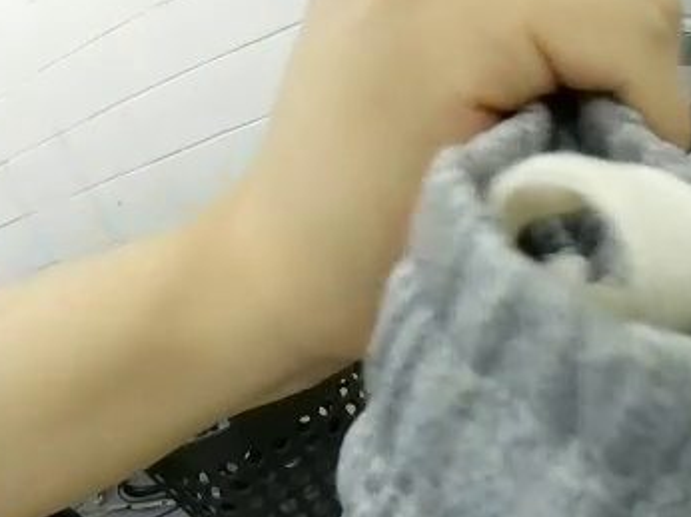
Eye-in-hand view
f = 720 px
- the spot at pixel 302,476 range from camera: 0.5 m
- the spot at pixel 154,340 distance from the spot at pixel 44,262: 2.3 m
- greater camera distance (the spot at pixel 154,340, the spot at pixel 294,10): the spot at pixel 294,10
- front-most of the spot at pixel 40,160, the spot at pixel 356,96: the spot at pixel 356,96
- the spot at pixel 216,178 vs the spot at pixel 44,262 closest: the spot at pixel 216,178
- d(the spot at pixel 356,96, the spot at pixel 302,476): 0.5 m
